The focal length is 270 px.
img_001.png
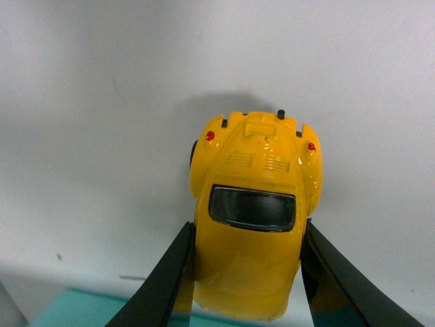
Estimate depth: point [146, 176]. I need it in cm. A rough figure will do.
about 15 centimeters
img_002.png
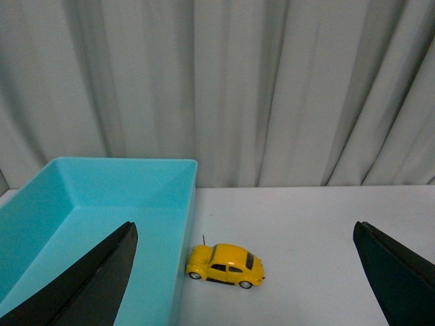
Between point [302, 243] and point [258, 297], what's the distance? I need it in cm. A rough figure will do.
about 13 centimeters
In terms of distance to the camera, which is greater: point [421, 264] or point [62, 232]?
point [62, 232]
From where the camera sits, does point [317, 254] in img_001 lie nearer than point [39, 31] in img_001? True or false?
true
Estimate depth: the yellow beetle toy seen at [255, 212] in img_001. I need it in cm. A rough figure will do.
about 8 centimeters
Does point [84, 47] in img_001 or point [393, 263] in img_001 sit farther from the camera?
point [393, 263] in img_001
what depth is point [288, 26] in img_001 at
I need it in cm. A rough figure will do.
about 11 centimeters
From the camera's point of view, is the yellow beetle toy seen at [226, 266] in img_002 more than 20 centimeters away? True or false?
true
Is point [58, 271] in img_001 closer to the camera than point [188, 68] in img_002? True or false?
true
